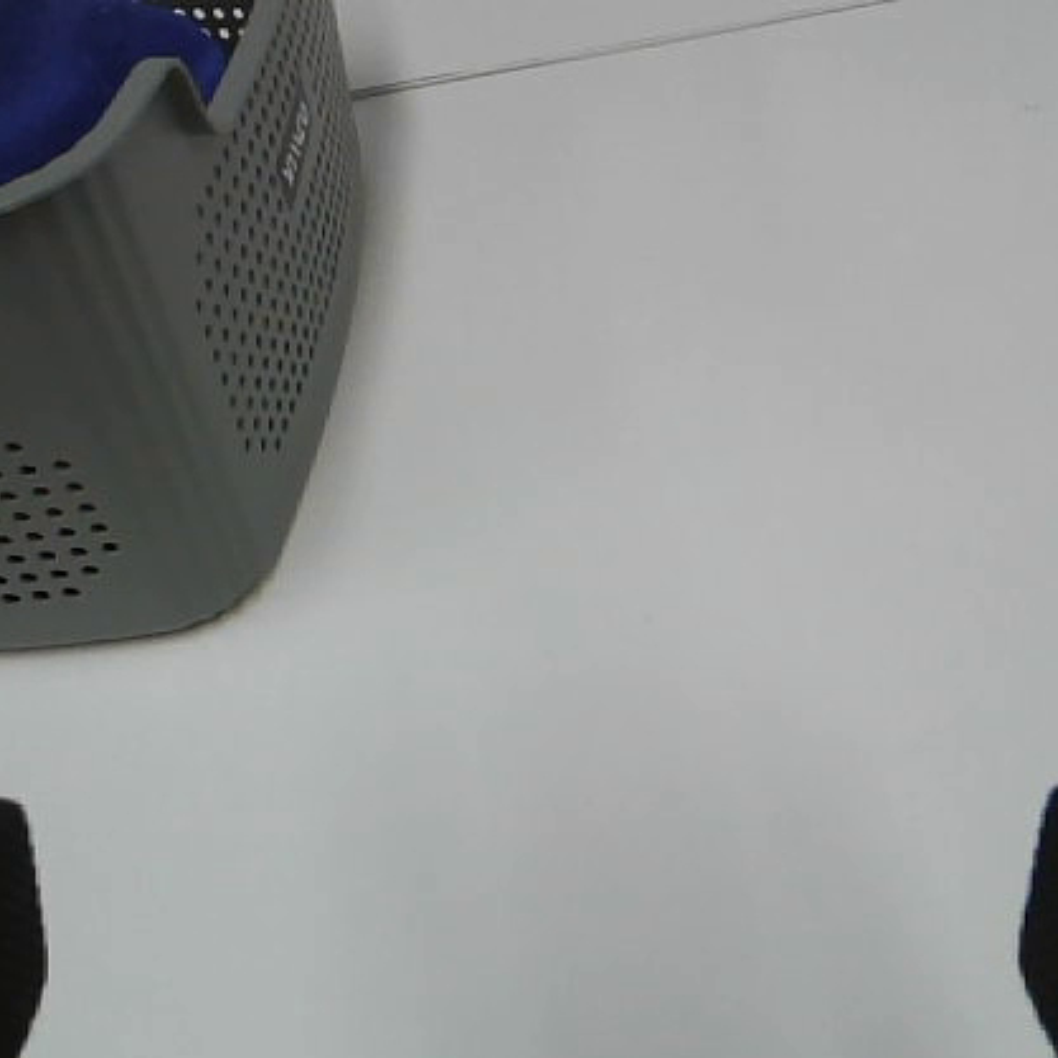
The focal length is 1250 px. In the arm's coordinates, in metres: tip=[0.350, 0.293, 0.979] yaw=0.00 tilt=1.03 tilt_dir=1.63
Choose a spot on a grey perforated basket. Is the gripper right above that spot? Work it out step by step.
Grey perforated basket: pixel (206, 381)
Going straight down, the gripper lands: below the picture
Gap right in the picture ≈ -0.114 m
Gap up in the picture ≈ 0.235 m
Picture right, in the arm's axes = (cos(yaw), sin(yaw)) = (cos(0.00), sin(0.00)) = (1.000, 0.000)
Picture up, in the arm's axes = (-sin(yaw), cos(yaw)) = (0.000, 1.000)
Move = gap right · picture right + gap up · picture up = -0.114 · (1.000, 0.000) + 0.235 · (0.000, 1.000) = (-0.114, 0.235) m
Goal = tip + move = (0.350, 0.293) + (-0.114, 0.235) = (0.236, 0.528) m
Distance to move = √((-0.114)² + 0.235²) = 0.261 m
Lined up (within 0.02 m)? 0.261 ≥ 0.02, so no
